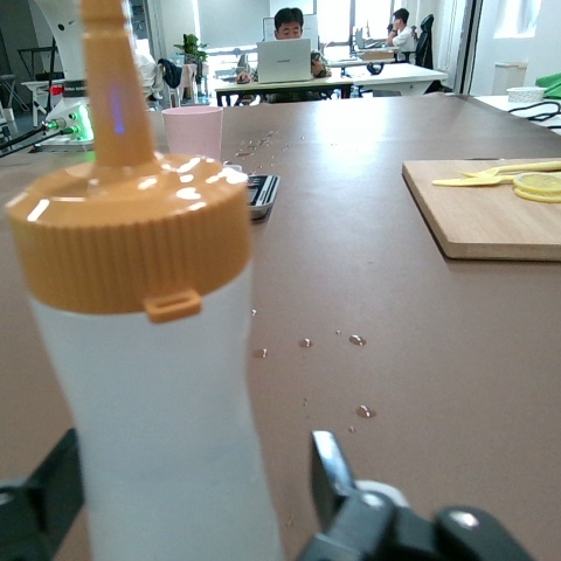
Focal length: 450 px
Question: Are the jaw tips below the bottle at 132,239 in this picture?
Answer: Yes.

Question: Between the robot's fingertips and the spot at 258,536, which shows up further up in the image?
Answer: In the image, the robot's fingertips appear further up.

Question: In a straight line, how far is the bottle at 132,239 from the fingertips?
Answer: That's about 10.8 cm.

